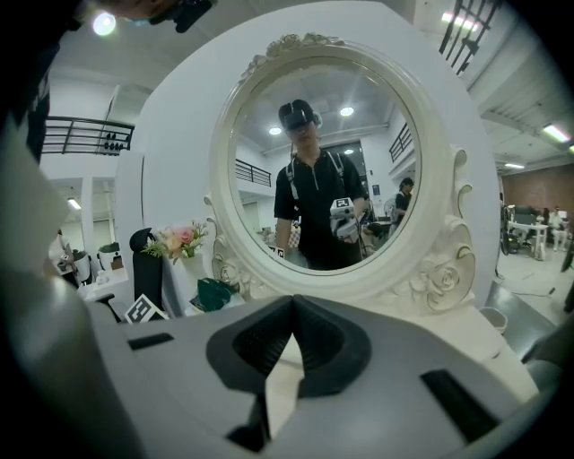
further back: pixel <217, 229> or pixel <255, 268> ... Pixel <217, 229>.
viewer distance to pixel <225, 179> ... 0.345 meters.
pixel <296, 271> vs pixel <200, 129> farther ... Pixel <200, 129>.
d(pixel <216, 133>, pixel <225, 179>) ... 0.152 meters.
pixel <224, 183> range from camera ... 0.343 meters.
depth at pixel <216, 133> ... 0.322 meters.
